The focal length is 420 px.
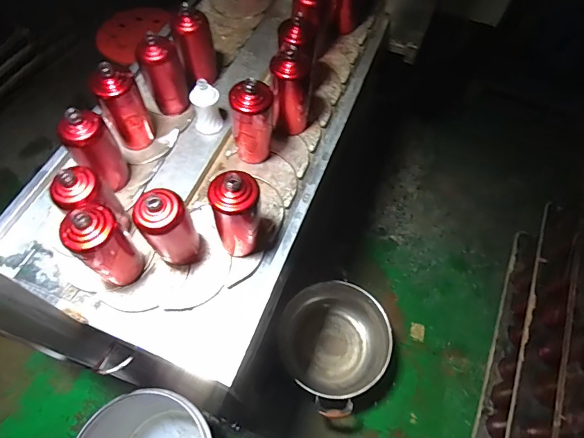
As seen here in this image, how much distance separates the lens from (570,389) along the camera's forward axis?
0.846m

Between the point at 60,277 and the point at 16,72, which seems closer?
the point at 60,277

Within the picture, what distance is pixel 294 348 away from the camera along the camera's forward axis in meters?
1.344

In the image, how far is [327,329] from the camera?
52.88 inches

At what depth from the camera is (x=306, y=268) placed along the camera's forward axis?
171.2cm

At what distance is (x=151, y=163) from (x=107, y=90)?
17.5 cm

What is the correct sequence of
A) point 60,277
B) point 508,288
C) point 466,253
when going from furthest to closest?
point 466,253, point 508,288, point 60,277

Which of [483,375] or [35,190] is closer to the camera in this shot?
[35,190]

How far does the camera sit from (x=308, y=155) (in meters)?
0.905

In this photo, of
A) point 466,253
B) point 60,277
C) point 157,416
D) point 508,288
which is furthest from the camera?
point 466,253

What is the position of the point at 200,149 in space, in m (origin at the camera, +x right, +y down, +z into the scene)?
(-0.197, -0.148, 0.887)

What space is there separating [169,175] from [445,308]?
1057mm

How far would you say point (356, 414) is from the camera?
4.292ft

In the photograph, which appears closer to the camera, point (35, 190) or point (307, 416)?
point (35, 190)

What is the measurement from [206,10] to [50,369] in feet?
4.014

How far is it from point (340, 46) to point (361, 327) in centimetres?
84.0

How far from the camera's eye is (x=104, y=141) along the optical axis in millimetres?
770

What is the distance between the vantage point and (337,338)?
1333 mm

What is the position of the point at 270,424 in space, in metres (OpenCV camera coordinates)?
(-0.066, 0.637, 1.294)

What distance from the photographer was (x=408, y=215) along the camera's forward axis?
1.668 metres

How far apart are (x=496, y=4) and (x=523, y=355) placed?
44.20 inches

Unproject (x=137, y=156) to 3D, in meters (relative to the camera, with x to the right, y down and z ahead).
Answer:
(-0.335, -0.136, 0.901)

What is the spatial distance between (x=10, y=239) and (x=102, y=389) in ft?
2.777
